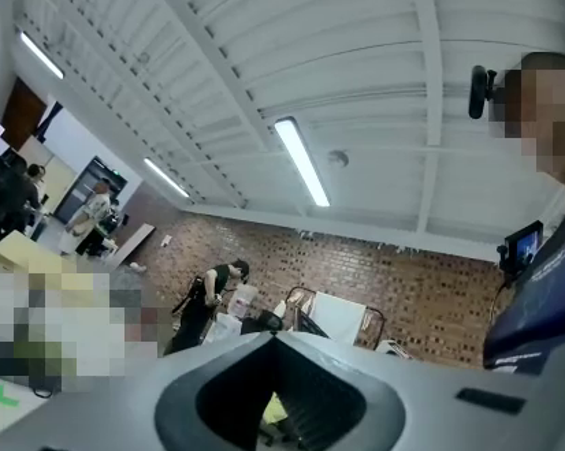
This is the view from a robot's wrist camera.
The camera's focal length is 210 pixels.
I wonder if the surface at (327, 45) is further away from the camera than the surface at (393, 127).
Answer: Nope.
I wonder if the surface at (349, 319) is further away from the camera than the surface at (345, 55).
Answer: Yep.
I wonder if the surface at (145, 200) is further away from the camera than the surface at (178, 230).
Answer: Yep.
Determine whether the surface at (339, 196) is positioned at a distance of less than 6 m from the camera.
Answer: Yep.
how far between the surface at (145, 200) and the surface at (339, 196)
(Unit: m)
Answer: 7.30 m.
